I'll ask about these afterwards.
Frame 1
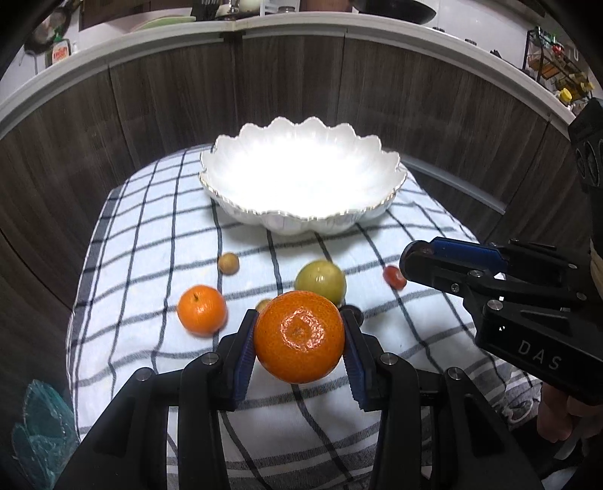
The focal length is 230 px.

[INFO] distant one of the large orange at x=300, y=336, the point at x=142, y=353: The point at x=142, y=353
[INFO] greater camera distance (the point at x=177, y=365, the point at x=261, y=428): The point at x=177, y=365
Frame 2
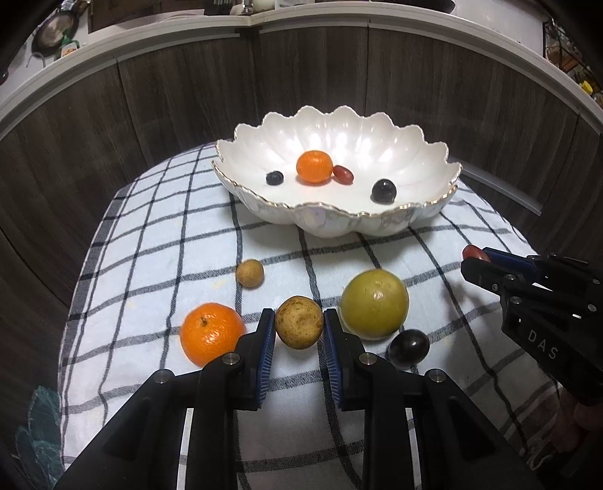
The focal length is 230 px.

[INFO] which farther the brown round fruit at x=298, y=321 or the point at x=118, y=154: The point at x=118, y=154
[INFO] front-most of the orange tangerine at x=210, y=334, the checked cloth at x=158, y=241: The orange tangerine
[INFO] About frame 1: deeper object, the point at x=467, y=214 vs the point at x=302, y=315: The point at x=467, y=214
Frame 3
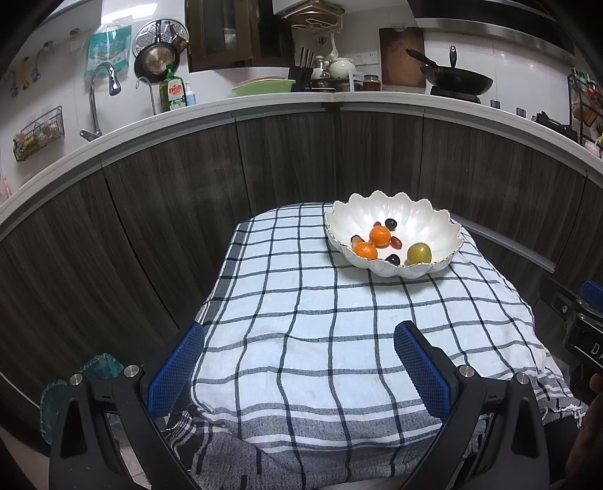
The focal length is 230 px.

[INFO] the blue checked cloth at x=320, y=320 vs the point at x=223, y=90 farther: The point at x=223, y=90
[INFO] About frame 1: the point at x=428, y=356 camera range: 18.3 centimetres
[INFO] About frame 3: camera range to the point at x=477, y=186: 54.5 centimetres
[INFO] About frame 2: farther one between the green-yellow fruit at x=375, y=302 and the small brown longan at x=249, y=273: The small brown longan
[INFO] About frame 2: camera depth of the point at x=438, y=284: 18.0 centimetres
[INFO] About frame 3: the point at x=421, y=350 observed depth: 8.0 centimetres
